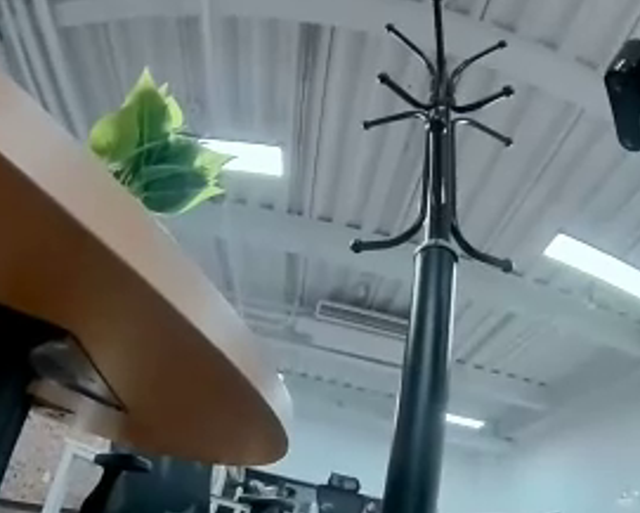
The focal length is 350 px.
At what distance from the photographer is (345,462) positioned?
4.506 metres

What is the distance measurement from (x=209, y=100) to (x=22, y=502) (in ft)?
12.596

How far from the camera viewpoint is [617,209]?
2.297 metres

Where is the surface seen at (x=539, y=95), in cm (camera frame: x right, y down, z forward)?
(128.3, -105.1, 202.2)

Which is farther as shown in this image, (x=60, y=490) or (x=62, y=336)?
(x=60, y=490)

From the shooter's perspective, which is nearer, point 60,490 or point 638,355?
point 60,490

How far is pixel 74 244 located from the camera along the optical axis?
0.132 metres

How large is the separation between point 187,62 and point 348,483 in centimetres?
375.6

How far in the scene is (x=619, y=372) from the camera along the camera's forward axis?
3.052m

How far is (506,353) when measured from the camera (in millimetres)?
3877

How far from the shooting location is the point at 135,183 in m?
0.396

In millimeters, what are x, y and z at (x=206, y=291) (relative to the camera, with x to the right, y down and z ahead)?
(-56, 16, 175)

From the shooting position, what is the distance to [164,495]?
1.008 meters

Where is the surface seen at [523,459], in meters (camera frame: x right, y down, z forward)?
(2.861, 2.618, 3.918)

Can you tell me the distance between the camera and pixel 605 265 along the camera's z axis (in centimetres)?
194.7

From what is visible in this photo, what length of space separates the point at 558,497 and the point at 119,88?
5.827 metres

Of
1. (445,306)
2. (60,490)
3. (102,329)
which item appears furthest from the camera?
(60,490)

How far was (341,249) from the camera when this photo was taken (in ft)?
9.950

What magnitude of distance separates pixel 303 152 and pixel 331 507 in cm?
300.8

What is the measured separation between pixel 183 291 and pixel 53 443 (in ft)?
13.392

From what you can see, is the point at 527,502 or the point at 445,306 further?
the point at 527,502

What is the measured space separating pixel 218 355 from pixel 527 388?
5.059m

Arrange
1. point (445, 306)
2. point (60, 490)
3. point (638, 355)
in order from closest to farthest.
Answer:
point (445, 306) < point (60, 490) < point (638, 355)
